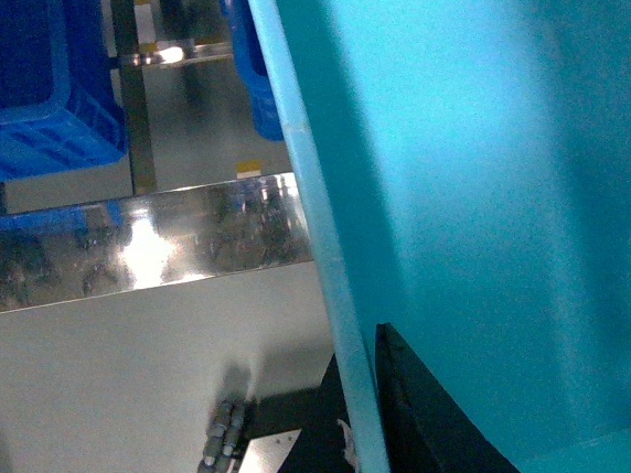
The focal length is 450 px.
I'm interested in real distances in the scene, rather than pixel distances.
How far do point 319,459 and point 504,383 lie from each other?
0.12 metres

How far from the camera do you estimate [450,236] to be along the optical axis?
0.16 metres

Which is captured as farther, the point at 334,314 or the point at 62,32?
the point at 62,32

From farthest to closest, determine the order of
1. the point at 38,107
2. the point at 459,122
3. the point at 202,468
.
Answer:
the point at 202,468, the point at 38,107, the point at 459,122

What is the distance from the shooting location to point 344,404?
0.232 feet

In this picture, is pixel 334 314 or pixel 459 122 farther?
pixel 459 122

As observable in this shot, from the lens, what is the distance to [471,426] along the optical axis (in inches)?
2.67

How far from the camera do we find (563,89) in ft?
0.54

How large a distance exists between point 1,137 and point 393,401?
482mm

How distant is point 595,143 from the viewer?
0.16 m

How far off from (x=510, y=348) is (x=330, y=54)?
0.400ft

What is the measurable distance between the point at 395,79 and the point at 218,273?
0.324ft

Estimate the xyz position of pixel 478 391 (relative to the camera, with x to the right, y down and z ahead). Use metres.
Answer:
(0.057, 0.055, 0.153)

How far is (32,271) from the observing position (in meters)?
0.17

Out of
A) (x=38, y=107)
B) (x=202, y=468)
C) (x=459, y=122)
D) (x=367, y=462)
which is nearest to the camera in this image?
(x=367, y=462)

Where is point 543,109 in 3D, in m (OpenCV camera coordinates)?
(0.086, -0.048, 0.164)

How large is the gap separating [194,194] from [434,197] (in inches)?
3.49

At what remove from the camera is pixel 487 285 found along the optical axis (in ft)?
0.52

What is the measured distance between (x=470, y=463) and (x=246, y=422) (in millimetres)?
933

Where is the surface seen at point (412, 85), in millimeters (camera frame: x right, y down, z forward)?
(34, -54, 158)

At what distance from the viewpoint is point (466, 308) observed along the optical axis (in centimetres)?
15.5

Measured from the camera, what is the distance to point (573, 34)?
6.46 inches
